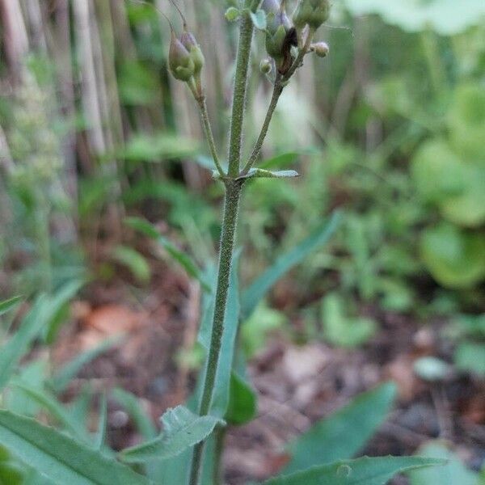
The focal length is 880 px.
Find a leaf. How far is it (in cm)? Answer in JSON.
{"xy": [356, 470], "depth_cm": 16.0}
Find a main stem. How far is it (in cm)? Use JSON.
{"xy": [225, 222], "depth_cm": 15.3}
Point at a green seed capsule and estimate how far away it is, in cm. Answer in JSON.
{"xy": [180, 61], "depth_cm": 14.9}
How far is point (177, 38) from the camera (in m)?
0.150
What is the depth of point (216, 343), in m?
0.160
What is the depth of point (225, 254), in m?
0.154
